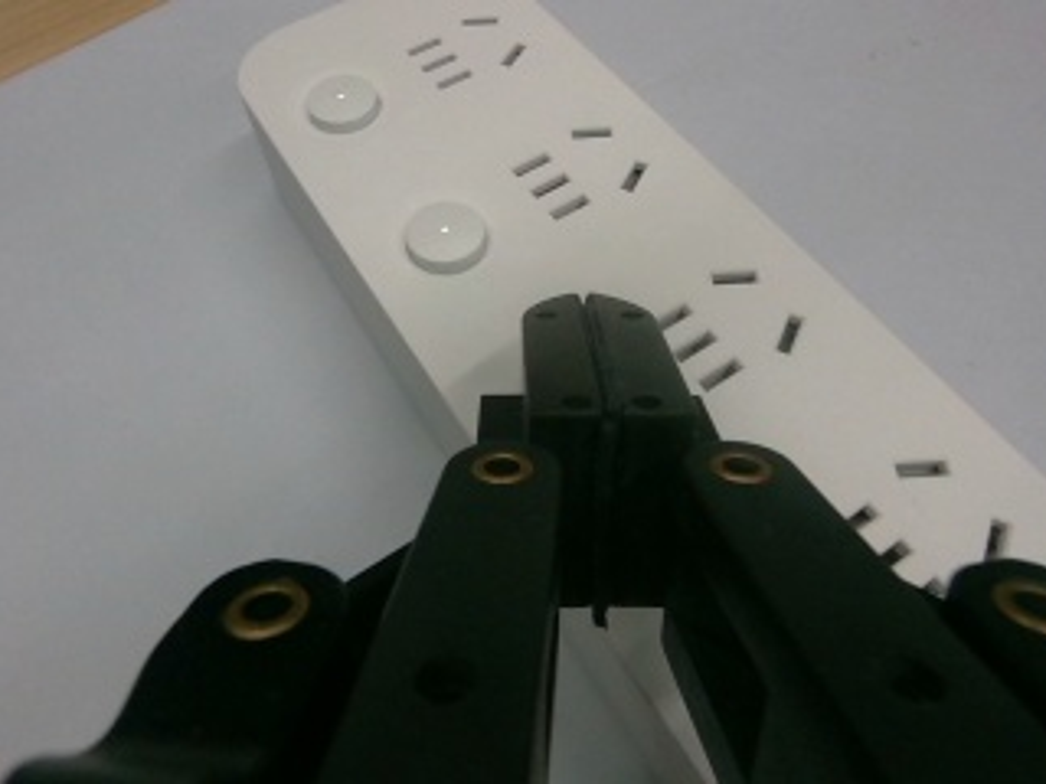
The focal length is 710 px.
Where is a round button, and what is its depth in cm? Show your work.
Position in the image: (341, 102)
Edge pixels: (308, 104), (380, 104)
Size in pixels = 380 - 308 = 72 px
Actual size ~ 1.5 cm
Depth = focal length * actual size / size in pixels = 710 * 1.5 / 72 = 14.8 cm
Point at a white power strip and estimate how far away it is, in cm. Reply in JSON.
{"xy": [491, 187], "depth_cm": 13.4}
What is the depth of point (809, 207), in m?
0.169
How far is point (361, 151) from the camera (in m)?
0.140
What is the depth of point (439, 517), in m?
0.067
